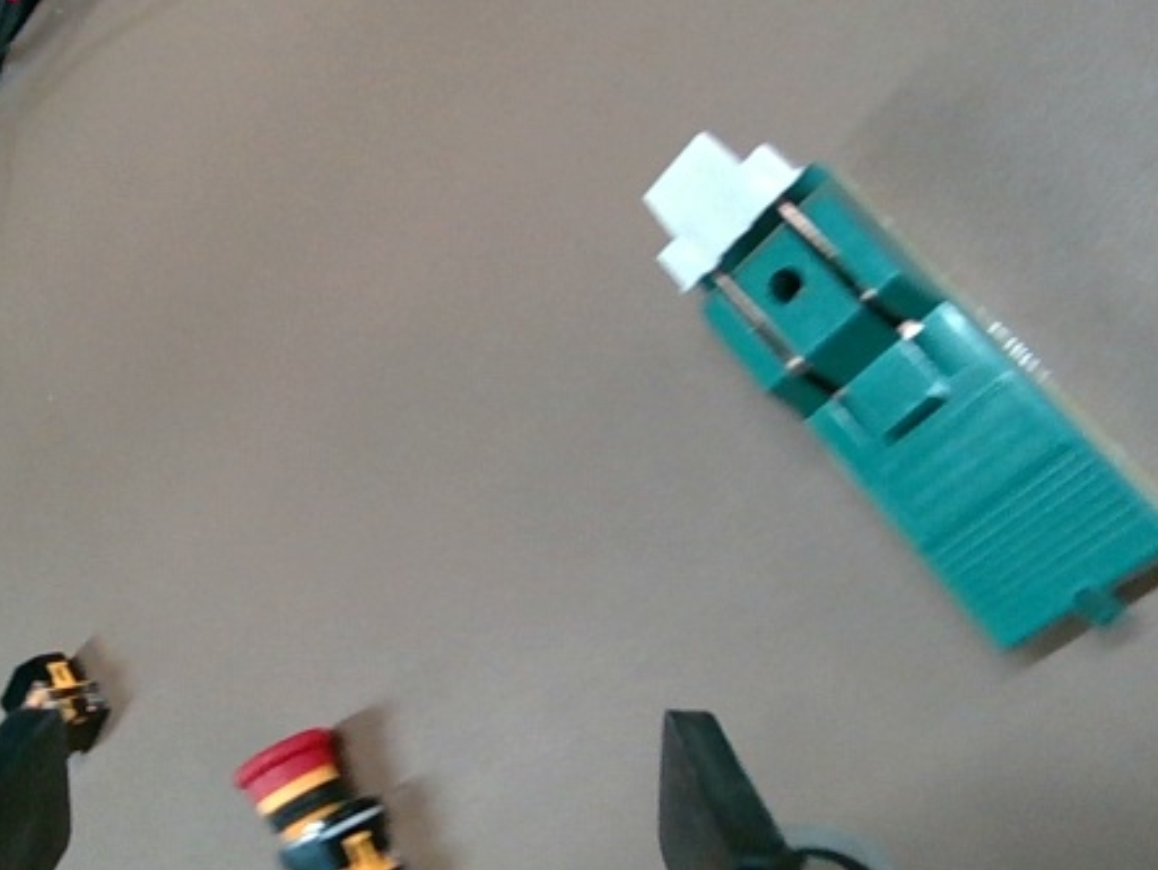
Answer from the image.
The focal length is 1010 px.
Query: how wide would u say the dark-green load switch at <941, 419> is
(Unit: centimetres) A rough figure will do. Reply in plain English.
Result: To fit around the dark-green load switch at <941, 419>, the fingers should spread 4 centimetres.
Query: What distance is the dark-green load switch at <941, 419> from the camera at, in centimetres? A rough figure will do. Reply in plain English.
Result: From where the picture was taken, the dark-green load switch at <941, 419> is about 23 centimetres away.
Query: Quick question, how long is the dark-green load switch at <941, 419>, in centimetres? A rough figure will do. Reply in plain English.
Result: Based on the photo, the length of the dark-green load switch at <941, 419> is estimated at 14 centimetres.
